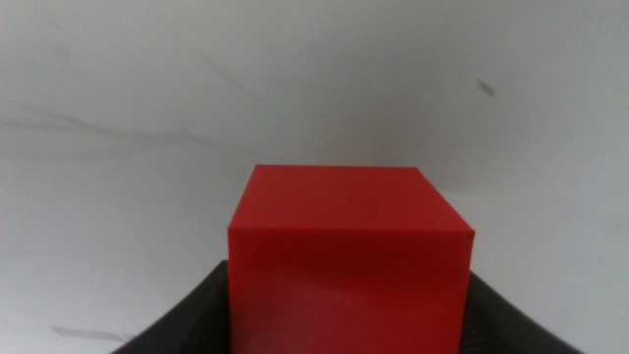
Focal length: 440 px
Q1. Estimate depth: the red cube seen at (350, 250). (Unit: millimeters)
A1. Roughly 95 mm.

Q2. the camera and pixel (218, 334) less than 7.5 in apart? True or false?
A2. True.

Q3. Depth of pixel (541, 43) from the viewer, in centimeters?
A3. I'd estimate 17.3 cm.

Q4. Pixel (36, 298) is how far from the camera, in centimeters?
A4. Its depth is about 19.4 cm.

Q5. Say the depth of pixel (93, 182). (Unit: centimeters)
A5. 18.0 cm, roughly.

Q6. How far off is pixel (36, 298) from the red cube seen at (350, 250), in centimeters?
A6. About 16.7 cm.

